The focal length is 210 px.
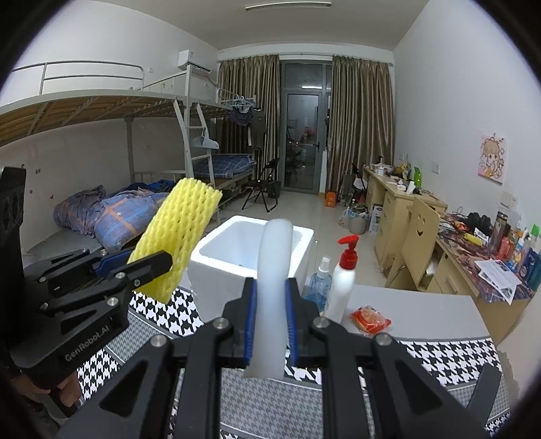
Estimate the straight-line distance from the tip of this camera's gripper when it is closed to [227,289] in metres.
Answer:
0.179

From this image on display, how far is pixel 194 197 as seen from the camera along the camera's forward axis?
6.67 inches

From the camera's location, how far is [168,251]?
0.491 ft

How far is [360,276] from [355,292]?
1408 millimetres

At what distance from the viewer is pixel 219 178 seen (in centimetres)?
298.1

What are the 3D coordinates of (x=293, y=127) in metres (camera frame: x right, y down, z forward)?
(0.422, -1.937, 3.549)

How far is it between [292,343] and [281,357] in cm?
4.1

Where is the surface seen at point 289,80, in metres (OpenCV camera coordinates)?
(0.347, -2.830, 3.156)

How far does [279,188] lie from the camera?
3.565m

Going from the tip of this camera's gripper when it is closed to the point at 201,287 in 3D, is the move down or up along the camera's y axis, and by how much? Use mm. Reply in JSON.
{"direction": "down", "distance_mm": 57}

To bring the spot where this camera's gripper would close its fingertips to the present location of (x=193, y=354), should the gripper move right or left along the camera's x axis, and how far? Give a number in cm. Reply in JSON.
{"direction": "left", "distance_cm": 2.8}

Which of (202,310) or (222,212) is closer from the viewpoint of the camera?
(202,310)

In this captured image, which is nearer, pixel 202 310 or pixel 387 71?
pixel 202 310

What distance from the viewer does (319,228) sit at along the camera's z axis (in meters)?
2.587

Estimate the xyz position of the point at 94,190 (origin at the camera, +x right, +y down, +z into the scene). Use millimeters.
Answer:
(-1741, -391, 1471)

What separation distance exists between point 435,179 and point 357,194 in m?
1.348

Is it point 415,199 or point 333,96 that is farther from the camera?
point 333,96

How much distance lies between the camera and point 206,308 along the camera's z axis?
337 millimetres

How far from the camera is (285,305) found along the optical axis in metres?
0.111

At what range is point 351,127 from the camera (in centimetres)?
308.9

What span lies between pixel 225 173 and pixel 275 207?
3.075 ft

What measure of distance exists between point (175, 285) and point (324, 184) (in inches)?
153.30

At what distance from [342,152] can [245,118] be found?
5.821ft

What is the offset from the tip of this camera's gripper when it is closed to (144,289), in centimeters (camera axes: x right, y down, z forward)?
(-10.1, 1.0, 0.7)

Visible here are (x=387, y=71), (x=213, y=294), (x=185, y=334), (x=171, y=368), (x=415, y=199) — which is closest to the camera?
(x=171, y=368)

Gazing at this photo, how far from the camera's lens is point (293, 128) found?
356.5cm

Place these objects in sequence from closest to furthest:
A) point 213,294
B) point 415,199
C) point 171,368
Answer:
point 171,368 → point 213,294 → point 415,199
